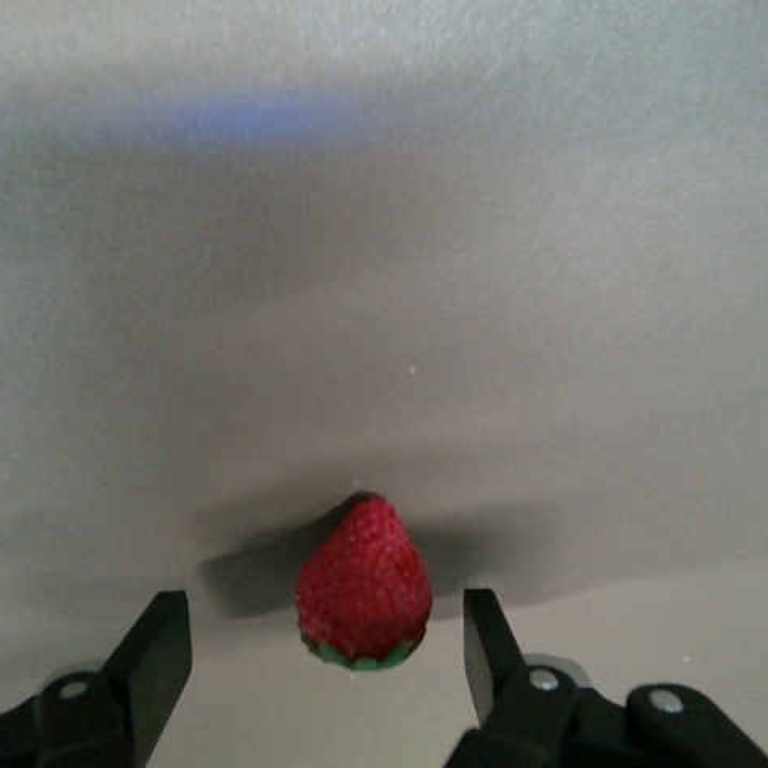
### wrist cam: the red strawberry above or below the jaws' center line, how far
Up by 1.6cm

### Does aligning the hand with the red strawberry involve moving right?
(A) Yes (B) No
A

